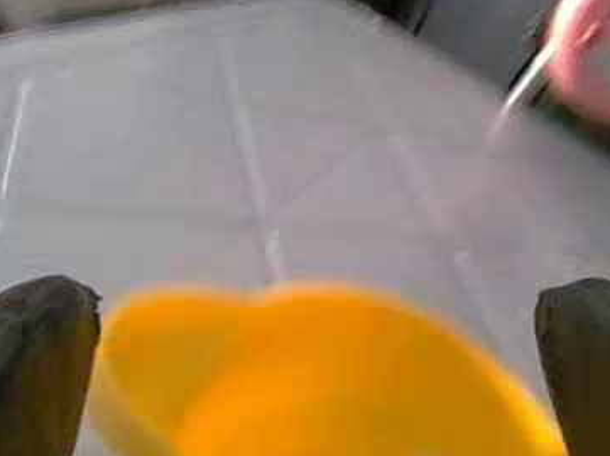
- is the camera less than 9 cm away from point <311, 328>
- Nope
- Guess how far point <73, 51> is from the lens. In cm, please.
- About 38 cm.
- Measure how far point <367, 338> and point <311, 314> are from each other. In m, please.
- About 0.02 m.
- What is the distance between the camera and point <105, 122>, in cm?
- 33 cm from the camera.
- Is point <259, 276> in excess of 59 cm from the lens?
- Nope
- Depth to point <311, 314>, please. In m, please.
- About 0.18 m.
